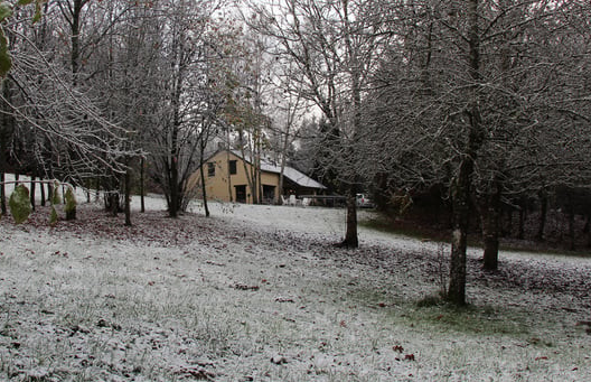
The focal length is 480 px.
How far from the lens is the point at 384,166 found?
33.1 ft

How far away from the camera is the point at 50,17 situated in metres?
12.1

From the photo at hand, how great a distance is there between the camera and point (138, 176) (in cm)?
2181

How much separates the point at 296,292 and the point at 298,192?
43002mm

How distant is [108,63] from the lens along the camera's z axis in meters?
14.7

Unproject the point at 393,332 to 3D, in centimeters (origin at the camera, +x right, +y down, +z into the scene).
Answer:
(134, 196, 705)

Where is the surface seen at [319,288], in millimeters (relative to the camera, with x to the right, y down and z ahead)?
(454, 1932, 9875)

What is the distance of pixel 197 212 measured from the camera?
23742 mm

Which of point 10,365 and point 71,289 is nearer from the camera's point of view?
point 10,365

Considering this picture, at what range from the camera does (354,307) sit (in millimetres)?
8444

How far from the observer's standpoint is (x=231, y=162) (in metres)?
48.1

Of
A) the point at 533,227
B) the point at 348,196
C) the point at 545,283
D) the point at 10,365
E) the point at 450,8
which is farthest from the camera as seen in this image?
the point at 533,227

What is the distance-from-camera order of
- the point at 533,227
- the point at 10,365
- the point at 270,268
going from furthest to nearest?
the point at 533,227
the point at 270,268
the point at 10,365

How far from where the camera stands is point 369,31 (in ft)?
28.4

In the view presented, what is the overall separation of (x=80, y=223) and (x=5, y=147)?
9.97 feet

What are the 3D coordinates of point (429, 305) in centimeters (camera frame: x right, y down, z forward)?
(236, 203, 908)

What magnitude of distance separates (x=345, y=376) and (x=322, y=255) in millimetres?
9759

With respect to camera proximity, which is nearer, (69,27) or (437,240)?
(69,27)

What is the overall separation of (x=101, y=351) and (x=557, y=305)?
31.8 feet

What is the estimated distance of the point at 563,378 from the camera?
5.76 m

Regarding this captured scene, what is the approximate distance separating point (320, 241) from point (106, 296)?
12.1m

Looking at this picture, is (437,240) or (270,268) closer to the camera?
(270,268)

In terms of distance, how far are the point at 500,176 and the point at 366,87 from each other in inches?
267
